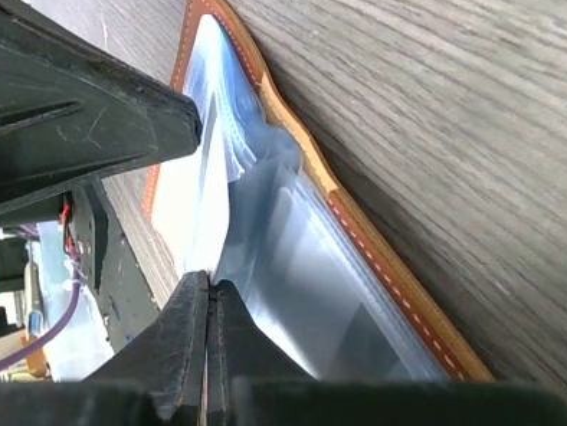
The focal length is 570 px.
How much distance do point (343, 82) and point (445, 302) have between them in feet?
0.168

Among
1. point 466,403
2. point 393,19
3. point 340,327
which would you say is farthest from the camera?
point 340,327

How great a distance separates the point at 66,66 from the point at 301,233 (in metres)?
0.081

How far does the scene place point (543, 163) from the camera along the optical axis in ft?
0.285

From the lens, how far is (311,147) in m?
0.133

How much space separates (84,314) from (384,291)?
1.381ft

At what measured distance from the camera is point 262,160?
5.78 inches

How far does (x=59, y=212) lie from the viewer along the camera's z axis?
1.369 feet

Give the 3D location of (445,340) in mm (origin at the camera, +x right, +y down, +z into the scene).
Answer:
(29, 23, 104)

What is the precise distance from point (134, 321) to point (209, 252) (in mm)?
172

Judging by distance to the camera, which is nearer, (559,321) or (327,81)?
(559,321)

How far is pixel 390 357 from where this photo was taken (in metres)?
0.118

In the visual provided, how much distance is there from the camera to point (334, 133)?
0.131m

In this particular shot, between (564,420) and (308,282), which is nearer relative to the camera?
(564,420)

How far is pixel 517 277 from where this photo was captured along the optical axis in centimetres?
9.3

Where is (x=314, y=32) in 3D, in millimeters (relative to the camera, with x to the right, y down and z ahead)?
(7, -42, 133)

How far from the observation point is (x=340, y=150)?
129 mm

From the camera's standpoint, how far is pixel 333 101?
129 millimetres

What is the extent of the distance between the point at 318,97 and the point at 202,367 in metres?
0.073

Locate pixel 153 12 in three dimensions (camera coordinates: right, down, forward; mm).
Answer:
(-54, -83, 229)

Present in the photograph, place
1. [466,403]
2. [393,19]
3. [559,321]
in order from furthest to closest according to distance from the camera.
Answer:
[393,19], [559,321], [466,403]

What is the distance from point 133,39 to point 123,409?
249 mm

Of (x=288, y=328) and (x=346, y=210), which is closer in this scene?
(x=346, y=210)
